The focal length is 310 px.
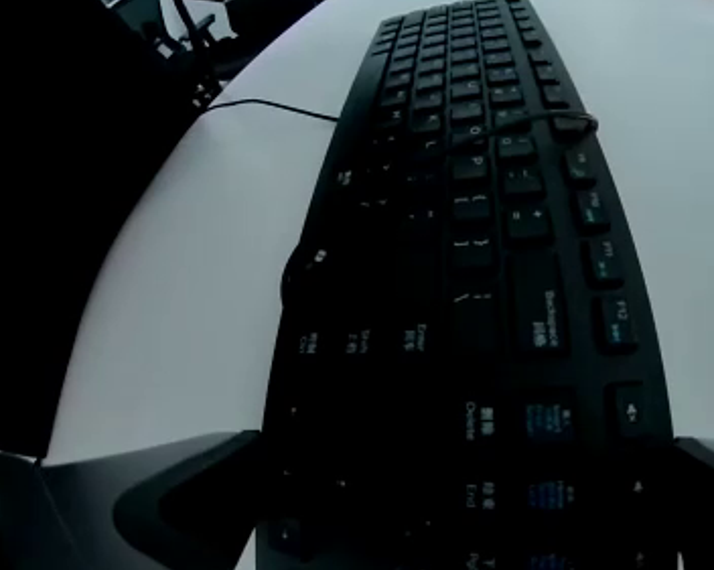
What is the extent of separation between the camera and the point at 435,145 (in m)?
0.128

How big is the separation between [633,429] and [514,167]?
10.6 cm

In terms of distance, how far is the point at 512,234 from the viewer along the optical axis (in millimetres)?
99

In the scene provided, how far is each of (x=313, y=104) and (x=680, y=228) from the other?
248 millimetres

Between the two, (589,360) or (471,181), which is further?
(471,181)

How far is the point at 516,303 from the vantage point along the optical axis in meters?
0.091

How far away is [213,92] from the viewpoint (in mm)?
296

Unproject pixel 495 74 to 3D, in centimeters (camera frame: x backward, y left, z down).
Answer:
(-13.1, -6.5, -11.3)

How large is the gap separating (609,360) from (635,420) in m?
0.021

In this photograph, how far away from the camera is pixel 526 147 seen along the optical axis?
108mm

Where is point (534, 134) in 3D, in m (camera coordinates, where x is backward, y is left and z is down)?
(-0.110, -0.072, -0.067)

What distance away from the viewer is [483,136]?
11.8 cm

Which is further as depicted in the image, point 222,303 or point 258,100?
point 258,100

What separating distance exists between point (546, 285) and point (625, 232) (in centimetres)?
3.9

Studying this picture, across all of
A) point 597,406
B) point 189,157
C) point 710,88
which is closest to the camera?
point 597,406

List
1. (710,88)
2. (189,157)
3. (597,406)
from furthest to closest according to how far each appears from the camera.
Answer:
(189,157) > (710,88) > (597,406)

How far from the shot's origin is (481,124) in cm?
12.3

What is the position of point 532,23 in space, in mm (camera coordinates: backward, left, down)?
(-142, -98, -175)

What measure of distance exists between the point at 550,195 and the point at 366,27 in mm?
309

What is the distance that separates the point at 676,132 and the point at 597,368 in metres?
0.157

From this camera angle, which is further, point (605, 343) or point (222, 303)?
point (222, 303)

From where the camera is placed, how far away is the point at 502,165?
111mm

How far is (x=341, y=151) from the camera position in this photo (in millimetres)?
149
